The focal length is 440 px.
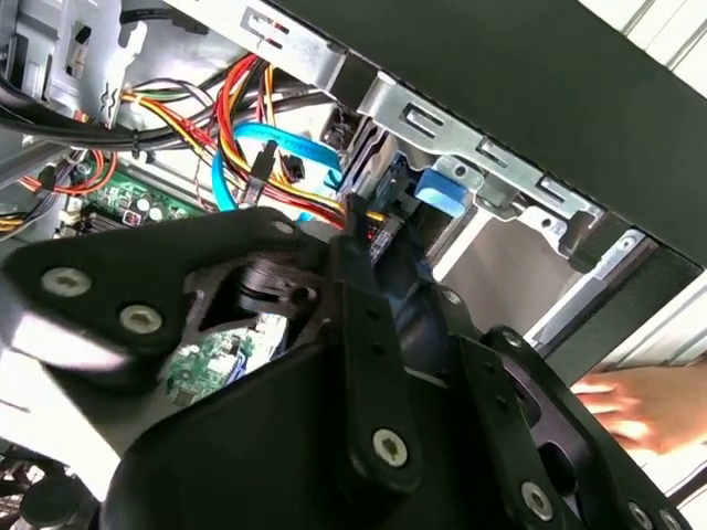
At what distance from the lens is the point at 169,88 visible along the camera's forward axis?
0.835ft

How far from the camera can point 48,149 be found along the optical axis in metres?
0.243

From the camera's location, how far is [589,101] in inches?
4.43

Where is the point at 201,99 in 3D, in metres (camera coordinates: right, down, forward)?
(-0.088, -0.095, 0.252)

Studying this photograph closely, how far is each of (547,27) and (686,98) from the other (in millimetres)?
43

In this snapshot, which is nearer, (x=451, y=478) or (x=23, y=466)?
(x=451, y=478)

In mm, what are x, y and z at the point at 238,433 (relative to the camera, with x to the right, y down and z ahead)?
(-17, 25, 63)

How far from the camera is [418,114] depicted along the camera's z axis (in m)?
0.119

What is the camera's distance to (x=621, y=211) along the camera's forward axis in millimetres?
128

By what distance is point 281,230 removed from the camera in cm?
11.0

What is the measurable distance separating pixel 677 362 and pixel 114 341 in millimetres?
473

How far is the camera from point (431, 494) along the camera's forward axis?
6.8 centimetres

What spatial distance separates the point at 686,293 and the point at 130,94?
1.395 feet

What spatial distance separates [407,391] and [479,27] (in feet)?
0.283

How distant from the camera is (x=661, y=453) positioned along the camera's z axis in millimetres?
352

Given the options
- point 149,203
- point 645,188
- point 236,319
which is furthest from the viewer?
point 149,203

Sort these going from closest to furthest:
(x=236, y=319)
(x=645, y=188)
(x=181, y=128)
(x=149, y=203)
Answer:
(x=236, y=319)
(x=645, y=188)
(x=181, y=128)
(x=149, y=203)

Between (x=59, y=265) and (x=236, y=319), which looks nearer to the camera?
(x=59, y=265)

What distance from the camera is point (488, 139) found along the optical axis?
0.122 meters

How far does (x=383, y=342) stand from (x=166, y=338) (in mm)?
39

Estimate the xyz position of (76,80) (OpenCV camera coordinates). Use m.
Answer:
(-0.139, -0.092, 0.218)

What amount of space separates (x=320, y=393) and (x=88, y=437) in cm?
3.6

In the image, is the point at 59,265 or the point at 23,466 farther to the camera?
the point at 23,466
